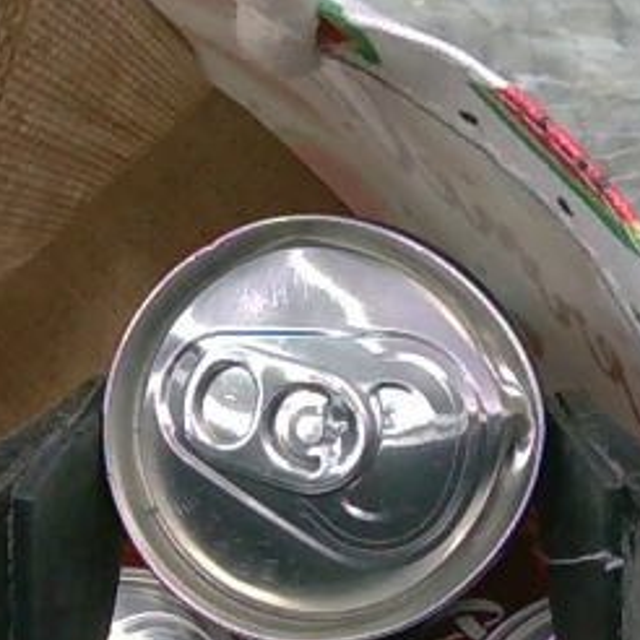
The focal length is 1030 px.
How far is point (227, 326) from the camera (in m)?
0.13
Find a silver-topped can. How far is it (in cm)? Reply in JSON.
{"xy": [323, 420], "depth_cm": 12.4}
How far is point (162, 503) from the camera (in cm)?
12.3
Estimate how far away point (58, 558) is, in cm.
8.3
